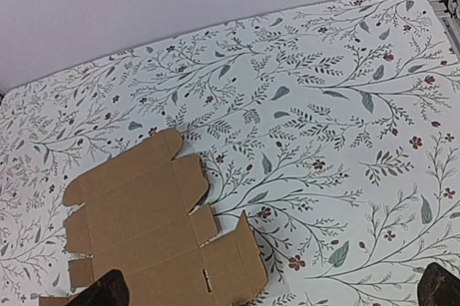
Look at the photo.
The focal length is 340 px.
What about the sheet located at (330,117), within 50 cm of the jaw tips? Yes or no?
yes

Would a 60 cm advance of the TCP along its approach vector fall short of the cardboard located at (140,224)? Yes or no?
no

Left or right: where is the cardboard located at (140,224) relative to the jaws? Tell me briefly.
Easy: left.

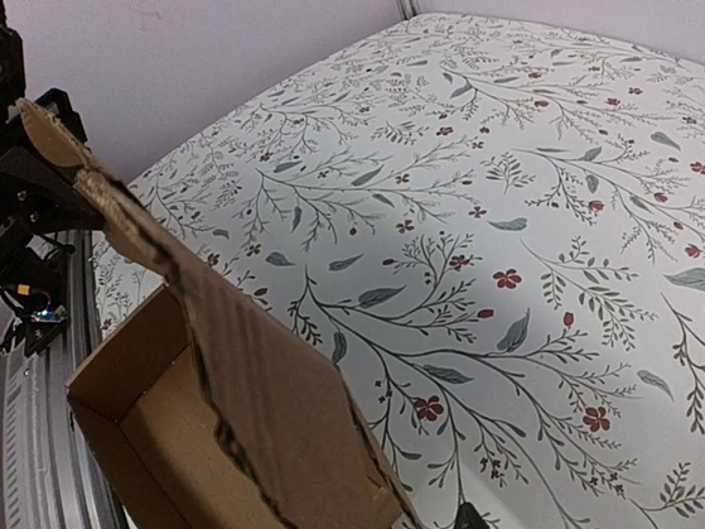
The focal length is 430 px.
What about the cardboard located at (222,505), within 20 cm of the jaw tips? Yes or no?
yes

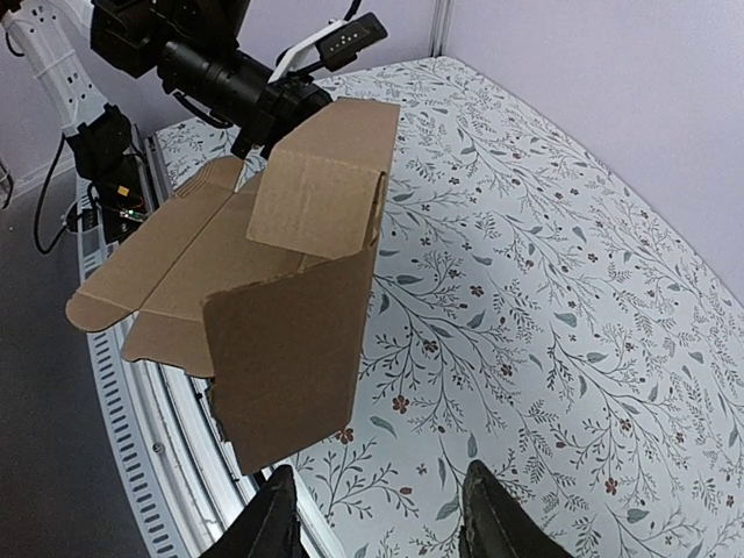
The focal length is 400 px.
What about the cardboard located at (234,264), within 30 cm of the jaw tips? Yes or no?
yes

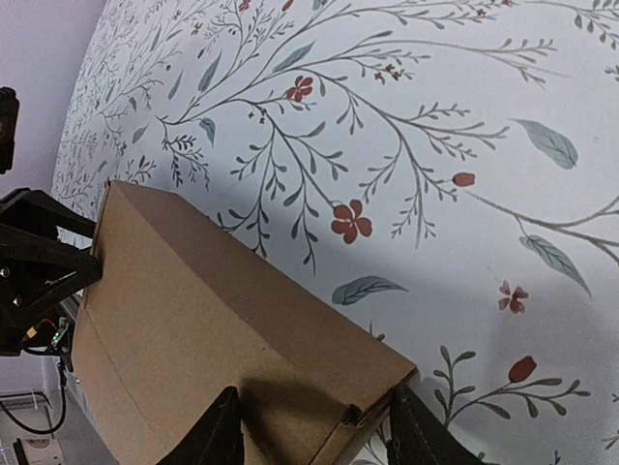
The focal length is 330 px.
What about the cardboard located at (188,317), within 8 cm of the jaw tips? Yes or no?
yes

